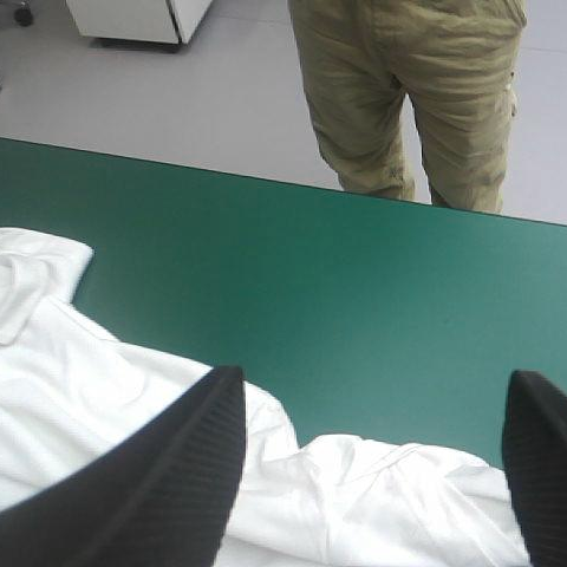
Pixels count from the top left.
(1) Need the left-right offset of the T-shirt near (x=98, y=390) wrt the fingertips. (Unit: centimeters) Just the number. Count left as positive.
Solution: 21.5
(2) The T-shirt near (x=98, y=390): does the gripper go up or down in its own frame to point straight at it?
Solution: down
